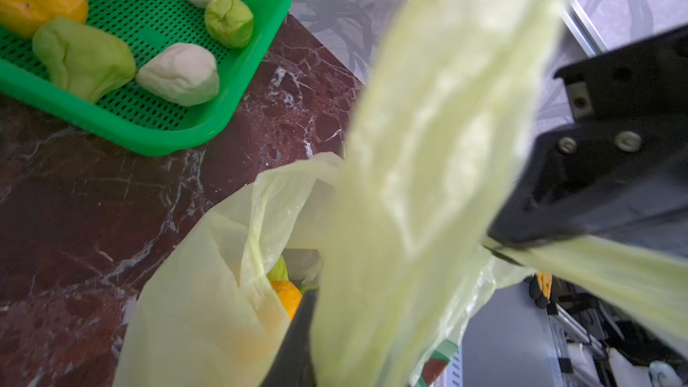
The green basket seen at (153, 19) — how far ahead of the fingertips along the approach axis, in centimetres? 34.4 centimeters
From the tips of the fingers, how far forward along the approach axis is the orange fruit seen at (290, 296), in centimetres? 5.1 centimeters
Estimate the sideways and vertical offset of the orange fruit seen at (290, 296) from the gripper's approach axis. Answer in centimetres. 3.0 centimeters left and 6.7 centimeters down
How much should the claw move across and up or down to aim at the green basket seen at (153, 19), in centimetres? 25.9 centimeters left and 8.5 centimeters up
